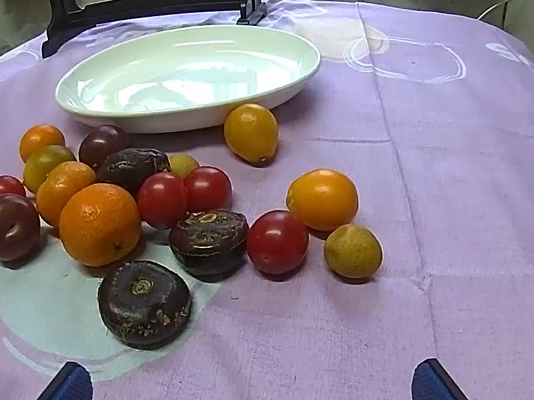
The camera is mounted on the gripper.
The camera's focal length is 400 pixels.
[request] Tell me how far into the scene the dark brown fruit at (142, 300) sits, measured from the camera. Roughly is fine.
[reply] ~17 centimeters
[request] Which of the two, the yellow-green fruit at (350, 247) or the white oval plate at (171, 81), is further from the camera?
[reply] The white oval plate
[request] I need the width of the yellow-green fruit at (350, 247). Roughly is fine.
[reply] ~3 centimeters
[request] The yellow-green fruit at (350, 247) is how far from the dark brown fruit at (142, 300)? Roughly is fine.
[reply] ~10 centimeters
